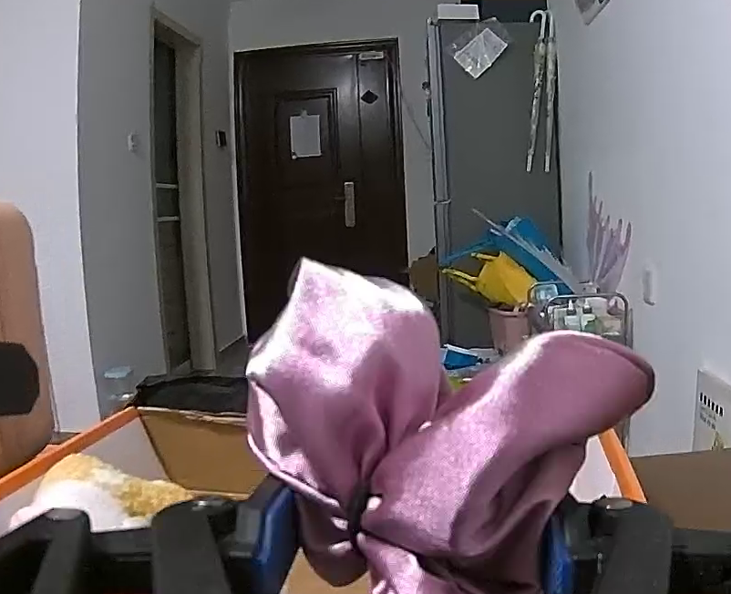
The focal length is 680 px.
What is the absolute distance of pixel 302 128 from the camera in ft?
15.567

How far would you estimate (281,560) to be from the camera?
104mm

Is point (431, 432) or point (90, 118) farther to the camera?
point (90, 118)

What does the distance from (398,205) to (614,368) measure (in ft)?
15.430

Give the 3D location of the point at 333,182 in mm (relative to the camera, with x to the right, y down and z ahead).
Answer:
(-234, -810, 4780)

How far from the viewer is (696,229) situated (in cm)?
136.6

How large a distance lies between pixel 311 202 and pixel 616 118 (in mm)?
3091

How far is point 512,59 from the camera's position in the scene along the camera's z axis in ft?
9.324

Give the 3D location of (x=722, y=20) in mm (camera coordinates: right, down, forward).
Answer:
(681, -544, 1105)

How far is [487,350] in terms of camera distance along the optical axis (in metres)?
2.840

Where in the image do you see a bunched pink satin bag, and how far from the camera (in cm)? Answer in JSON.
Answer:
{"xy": [438, 446], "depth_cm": 11.1}

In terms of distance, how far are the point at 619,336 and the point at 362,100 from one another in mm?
3286

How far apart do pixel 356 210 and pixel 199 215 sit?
120.8cm

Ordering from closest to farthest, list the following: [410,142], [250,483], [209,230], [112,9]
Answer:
[250,483] < [112,9] < [209,230] < [410,142]

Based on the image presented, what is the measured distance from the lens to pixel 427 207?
475.2 cm

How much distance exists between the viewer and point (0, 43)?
253.1 cm

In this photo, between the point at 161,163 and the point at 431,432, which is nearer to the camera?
the point at 431,432

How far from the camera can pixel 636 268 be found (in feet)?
5.965
